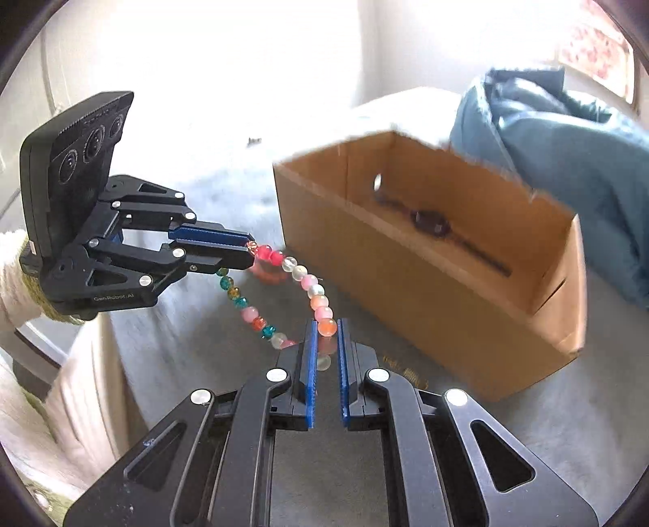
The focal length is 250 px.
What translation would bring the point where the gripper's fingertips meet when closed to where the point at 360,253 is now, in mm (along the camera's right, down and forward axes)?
(22, -48, 72)

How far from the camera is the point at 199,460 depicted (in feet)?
0.14

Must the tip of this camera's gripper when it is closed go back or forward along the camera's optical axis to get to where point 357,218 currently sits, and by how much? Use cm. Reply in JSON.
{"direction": "forward", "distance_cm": 4.9}

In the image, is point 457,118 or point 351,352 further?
point 457,118

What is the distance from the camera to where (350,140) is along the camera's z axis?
10.46 inches

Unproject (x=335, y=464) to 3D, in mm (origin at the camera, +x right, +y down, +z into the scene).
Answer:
(3, 149, 146)

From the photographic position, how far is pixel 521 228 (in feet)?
0.87

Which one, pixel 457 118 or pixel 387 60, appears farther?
pixel 387 60

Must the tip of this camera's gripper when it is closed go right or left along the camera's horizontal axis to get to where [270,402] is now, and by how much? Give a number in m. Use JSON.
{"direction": "left", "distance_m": 0.019}

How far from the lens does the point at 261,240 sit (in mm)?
304

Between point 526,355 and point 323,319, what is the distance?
0.14 metres

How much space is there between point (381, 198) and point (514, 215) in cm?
20.2

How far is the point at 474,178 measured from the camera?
28.4cm

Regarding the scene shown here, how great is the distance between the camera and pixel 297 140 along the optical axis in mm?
534

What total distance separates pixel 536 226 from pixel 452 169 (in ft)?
0.47

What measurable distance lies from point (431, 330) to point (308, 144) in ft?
1.57

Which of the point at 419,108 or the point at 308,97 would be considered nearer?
the point at 419,108

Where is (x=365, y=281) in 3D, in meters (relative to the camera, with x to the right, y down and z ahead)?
(0.030, 0.012, 0.220)

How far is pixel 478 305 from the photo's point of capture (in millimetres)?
138

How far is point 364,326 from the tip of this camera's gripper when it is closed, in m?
0.11

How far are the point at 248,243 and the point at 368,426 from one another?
121 mm

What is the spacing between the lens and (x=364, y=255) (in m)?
0.20

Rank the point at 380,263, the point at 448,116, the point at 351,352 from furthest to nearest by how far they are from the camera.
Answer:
the point at 448,116, the point at 380,263, the point at 351,352

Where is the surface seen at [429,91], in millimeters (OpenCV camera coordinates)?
(459, -828, 891)

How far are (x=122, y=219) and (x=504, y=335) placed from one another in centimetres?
26.0

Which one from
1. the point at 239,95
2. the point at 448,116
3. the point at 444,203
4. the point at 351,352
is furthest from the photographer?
the point at 239,95

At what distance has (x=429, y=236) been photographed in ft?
1.04
